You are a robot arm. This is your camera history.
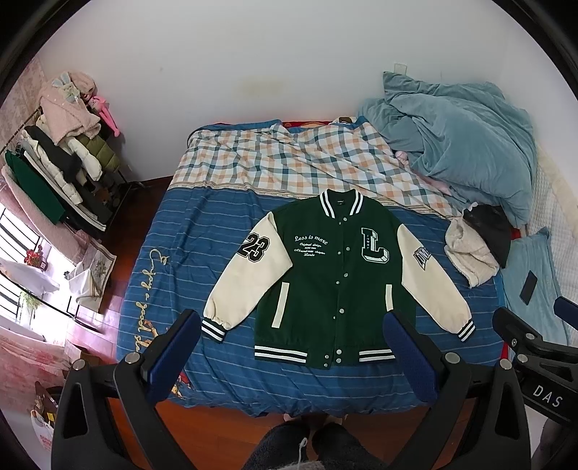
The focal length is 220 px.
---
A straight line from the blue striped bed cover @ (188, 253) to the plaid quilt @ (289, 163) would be 60.0 centimetres long.
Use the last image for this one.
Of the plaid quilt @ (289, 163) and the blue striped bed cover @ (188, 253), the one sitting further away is the plaid quilt.
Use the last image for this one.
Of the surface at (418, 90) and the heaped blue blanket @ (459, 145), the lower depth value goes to the heaped blue blanket @ (459, 145).
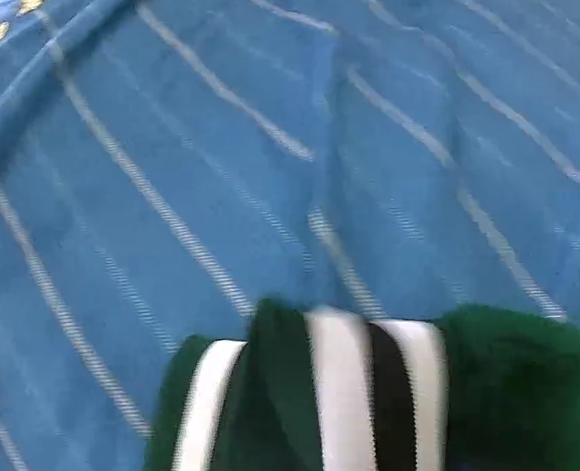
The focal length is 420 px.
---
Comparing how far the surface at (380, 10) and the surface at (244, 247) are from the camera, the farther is the surface at (380, 10).
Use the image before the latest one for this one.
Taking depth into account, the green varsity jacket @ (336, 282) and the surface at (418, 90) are 109.3 centimetres apart.
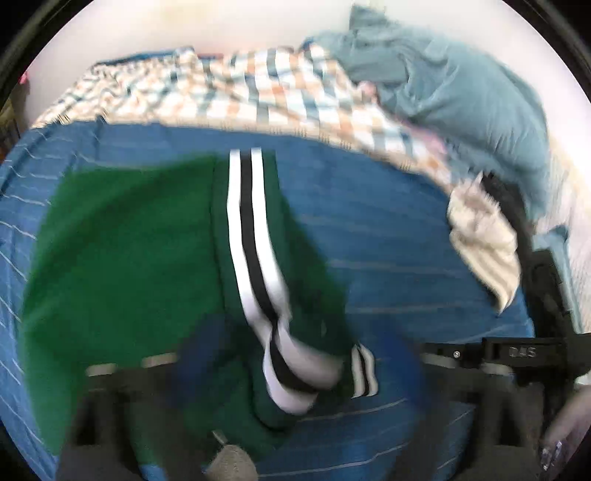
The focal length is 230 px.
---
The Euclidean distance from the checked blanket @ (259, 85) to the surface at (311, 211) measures 46.4 centimetres.
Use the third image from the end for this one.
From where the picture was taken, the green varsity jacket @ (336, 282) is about 69.2 centimetres away.
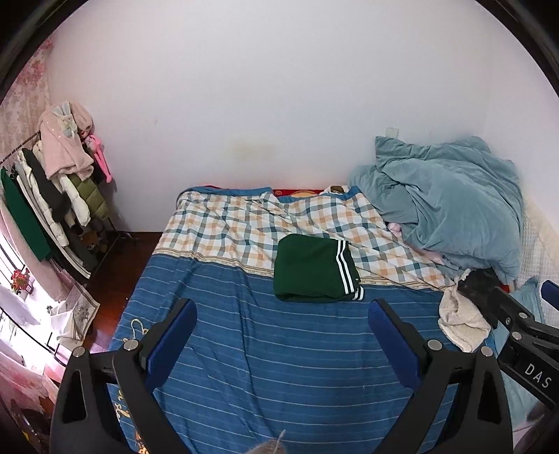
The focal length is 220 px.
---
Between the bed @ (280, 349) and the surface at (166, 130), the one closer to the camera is the bed @ (280, 349).
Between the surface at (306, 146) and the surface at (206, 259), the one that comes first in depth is the surface at (206, 259).
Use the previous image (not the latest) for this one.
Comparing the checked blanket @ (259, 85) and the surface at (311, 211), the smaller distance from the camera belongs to the surface at (311, 211).
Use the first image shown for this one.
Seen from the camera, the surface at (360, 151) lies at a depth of 94.8 centimetres.
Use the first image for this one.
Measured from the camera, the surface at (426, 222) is 79.7 centimetres away.
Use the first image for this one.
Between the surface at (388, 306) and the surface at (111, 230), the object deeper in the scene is the surface at (111, 230).
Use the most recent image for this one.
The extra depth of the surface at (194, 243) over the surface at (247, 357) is 34.7 centimetres.
